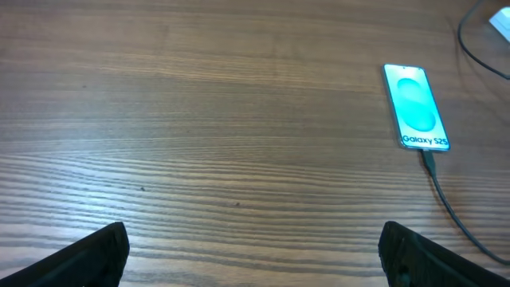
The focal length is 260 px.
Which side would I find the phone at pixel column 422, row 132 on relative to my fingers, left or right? right
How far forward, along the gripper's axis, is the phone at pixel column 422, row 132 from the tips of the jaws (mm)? 256
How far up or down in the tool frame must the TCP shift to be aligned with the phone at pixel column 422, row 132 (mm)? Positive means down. 70
